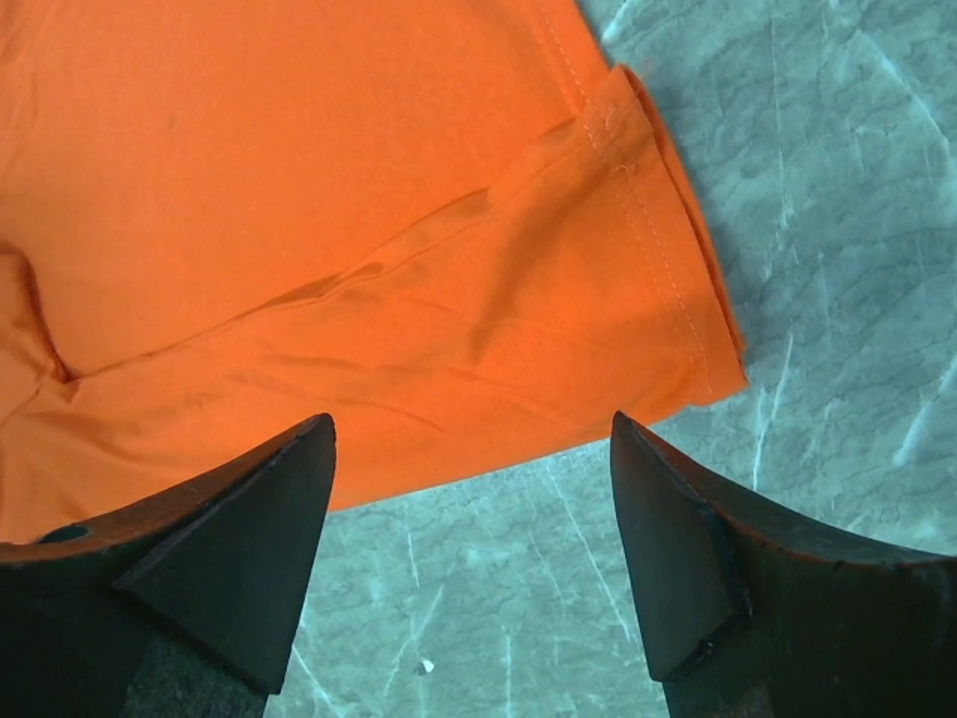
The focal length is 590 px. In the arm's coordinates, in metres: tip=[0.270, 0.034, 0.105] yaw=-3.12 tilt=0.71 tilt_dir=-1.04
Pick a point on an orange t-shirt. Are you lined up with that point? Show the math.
Orange t-shirt: at (301, 180)
Spot straight below the gripper: (571, 345)
Error right in the picture ≈ -0.126 m
Error up in the picture ≈ 0.064 m
Picture right, in the arm's axes = (cos(yaw), sin(yaw)) = (cos(-3.12), sin(-3.12)) = (-1.000, -0.022)
Picture up, in the arm's axes = (-sin(yaw), cos(yaw)) = (0.022, -1.000)
Move = error right × picture right + error up × picture up = -0.126 × (-1.000, -0.022) + 0.064 × (0.022, -1.000) = (0.127, -0.061) m
Goal = tip + move = (0.270, 0.034) + (0.127, -0.061) = (0.397, -0.027) m
Distance to move = √(0.127² + (-0.061)²) = 0.141 m
Lined up (within 0.02 m)? 0.141 ≥ 0.02, so no
